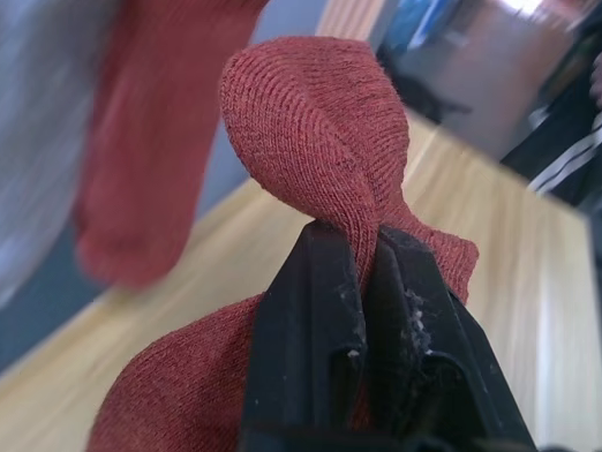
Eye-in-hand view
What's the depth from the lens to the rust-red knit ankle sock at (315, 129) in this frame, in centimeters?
It's 8.8 cm away.
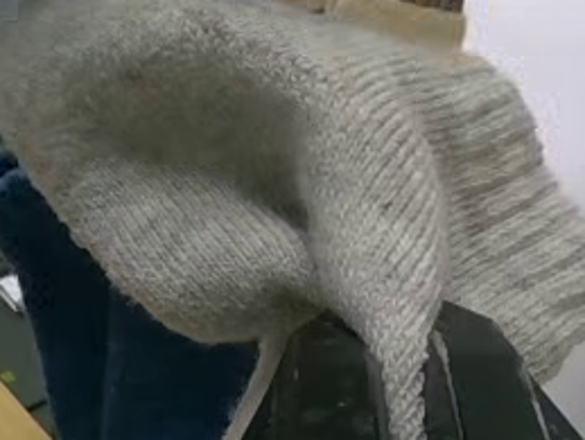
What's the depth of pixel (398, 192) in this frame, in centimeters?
It's 8.8 cm away.
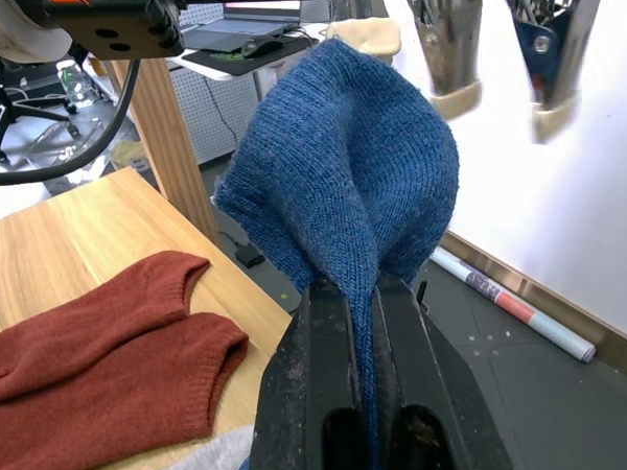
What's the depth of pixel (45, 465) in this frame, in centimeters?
It's 23.3 cm away.
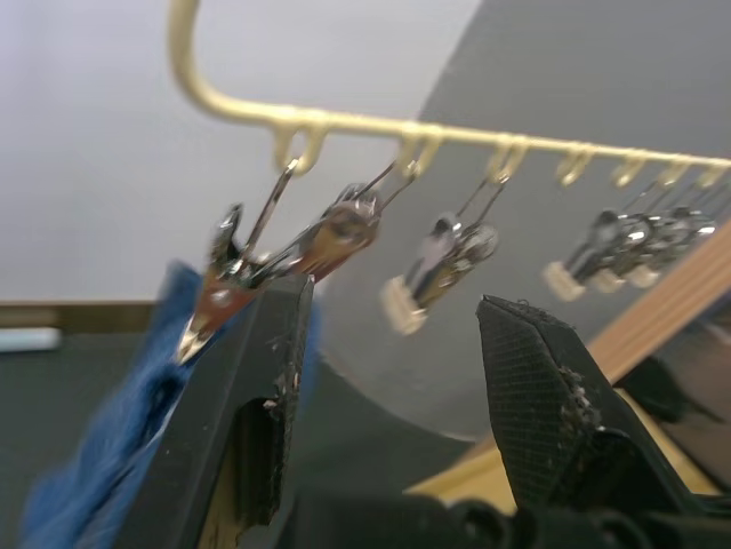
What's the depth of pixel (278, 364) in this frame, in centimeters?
It's 6.8 cm away.
